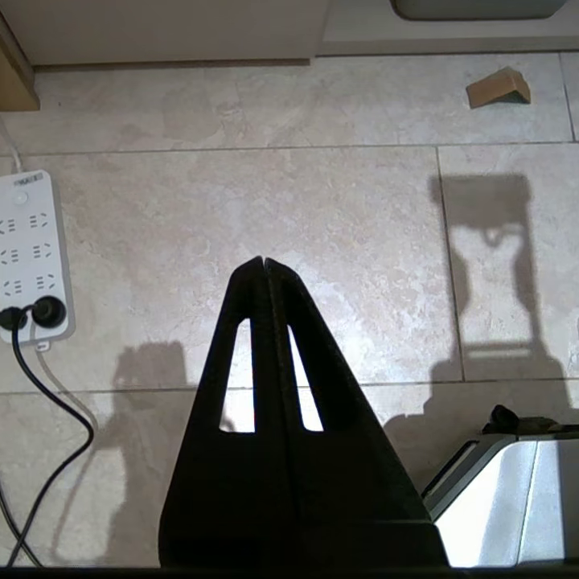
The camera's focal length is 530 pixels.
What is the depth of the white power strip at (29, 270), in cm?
70.9
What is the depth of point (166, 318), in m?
0.690
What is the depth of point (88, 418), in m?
0.666
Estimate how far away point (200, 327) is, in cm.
68.7
